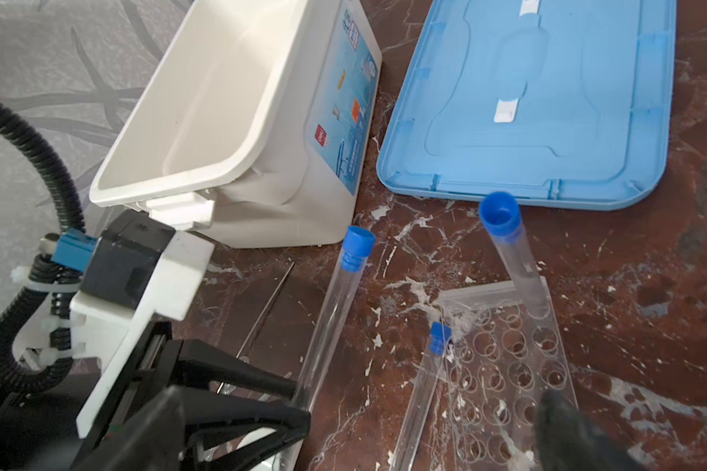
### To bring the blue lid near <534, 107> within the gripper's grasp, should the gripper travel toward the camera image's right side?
Yes.

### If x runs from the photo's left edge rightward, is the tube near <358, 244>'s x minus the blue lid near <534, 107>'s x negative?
Yes.

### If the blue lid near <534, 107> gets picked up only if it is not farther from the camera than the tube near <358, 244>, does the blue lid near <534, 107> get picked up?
No.

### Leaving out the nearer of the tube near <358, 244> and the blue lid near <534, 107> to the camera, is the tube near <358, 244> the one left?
No.

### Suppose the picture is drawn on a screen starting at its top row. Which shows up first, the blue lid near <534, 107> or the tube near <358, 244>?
The blue lid.

